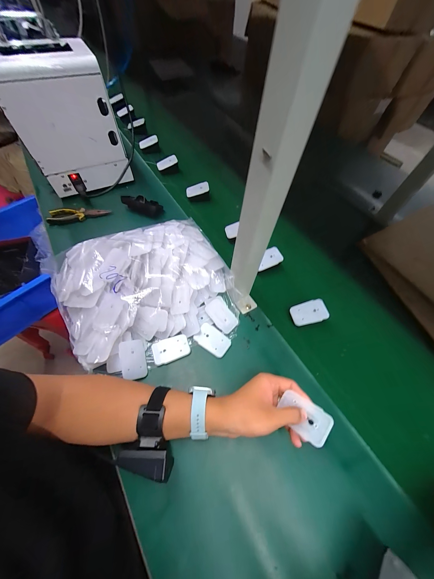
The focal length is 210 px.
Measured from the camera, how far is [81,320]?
0.401 m

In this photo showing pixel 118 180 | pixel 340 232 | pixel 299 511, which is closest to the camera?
pixel 299 511

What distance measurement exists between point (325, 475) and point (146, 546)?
0.860 feet

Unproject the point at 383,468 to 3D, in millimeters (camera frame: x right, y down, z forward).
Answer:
(258, 277, 331)

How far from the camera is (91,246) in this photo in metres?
0.422

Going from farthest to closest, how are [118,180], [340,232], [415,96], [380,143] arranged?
[380,143], [415,96], [340,232], [118,180]

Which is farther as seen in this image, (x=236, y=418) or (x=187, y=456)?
(x=187, y=456)

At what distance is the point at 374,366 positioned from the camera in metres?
0.438

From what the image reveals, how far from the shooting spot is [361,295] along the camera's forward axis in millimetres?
517

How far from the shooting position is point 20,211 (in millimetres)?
784

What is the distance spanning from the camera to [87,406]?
29.2cm

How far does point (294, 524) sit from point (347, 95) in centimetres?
158.5

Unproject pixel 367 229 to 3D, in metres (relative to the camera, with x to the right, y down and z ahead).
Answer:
(0.480, -0.191, 0.679)

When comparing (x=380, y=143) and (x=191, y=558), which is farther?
(x=380, y=143)

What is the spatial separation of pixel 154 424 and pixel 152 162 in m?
0.871

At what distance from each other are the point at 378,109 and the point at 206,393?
1.682 m

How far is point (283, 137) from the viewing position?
0.651 feet

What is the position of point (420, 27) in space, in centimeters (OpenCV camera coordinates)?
(92.1, -118.5, 96.5)

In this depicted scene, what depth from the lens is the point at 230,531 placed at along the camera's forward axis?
28.9 centimetres

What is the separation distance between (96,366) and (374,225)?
32.85 inches

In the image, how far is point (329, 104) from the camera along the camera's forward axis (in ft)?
3.533

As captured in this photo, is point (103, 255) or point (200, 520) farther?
point (103, 255)

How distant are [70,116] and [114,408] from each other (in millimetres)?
627
